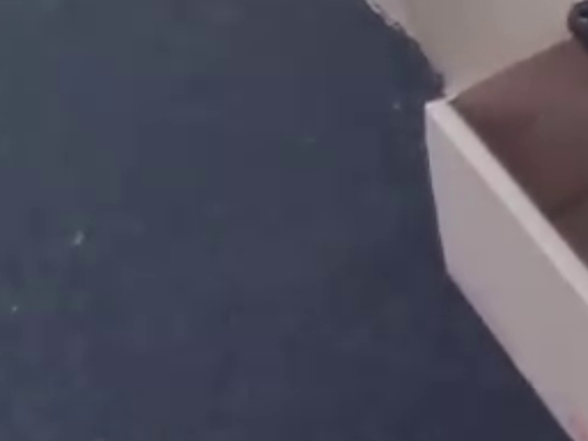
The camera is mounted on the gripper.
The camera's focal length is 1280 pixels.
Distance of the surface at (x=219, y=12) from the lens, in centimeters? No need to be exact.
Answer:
52cm
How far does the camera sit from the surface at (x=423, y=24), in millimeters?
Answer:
359mm
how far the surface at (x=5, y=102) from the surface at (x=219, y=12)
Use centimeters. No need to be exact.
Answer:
10cm
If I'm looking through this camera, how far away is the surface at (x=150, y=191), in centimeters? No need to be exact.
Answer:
47cm
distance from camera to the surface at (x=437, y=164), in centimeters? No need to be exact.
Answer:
38cm
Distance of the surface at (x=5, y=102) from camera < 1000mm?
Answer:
yes
